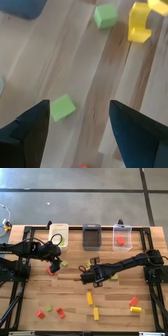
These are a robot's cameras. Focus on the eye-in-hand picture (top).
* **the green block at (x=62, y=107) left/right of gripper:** left
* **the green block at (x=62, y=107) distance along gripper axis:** 4.8 inches
